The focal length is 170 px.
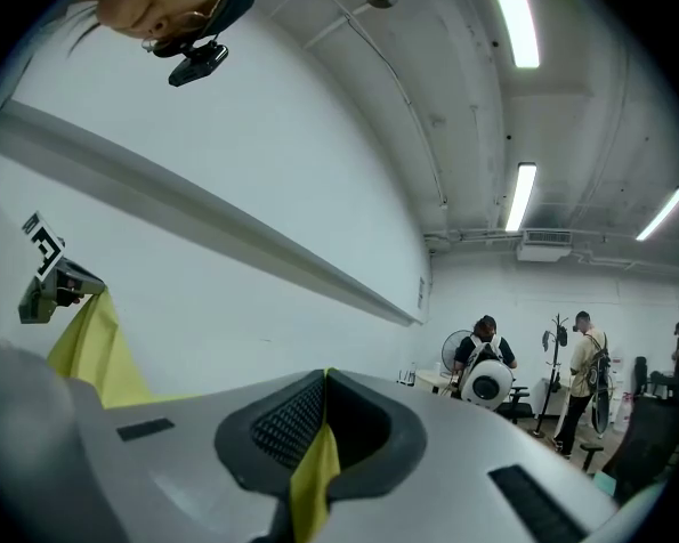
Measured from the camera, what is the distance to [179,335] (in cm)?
49.2

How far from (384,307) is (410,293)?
1.931 ft

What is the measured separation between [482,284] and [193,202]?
400.5 cm

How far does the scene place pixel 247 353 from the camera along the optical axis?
715 millimetres

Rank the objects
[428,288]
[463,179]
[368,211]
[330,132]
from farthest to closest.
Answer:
[428,288], [463,179], [368,211], [330,132]

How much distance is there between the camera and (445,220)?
8.261 ft

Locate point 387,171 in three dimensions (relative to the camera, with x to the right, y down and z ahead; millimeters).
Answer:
(526, -1088, 1717)

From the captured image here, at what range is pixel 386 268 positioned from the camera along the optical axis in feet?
5.228

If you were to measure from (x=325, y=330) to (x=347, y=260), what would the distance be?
50.9cm

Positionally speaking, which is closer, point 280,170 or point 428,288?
point 280,170

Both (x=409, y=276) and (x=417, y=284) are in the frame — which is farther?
(x=417, y=284)

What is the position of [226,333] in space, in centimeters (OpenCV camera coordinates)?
(-50.4, 27.4, 64.9)

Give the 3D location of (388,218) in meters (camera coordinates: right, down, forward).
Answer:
(0.492, -0.533, 1.669)

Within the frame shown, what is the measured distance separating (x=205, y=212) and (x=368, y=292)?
129.0 centimetres

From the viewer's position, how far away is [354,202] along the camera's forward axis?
1184mm

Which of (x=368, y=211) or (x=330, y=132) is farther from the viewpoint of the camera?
(x=368, y=211)

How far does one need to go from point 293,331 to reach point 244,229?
2.025ft

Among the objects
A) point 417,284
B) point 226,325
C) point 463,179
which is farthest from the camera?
point 417,284

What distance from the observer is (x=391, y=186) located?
179.8 cm

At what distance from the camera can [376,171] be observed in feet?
4.889

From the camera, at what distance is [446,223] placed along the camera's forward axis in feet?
8.343

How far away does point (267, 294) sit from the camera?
2.703 feet

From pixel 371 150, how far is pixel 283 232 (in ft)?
4.375
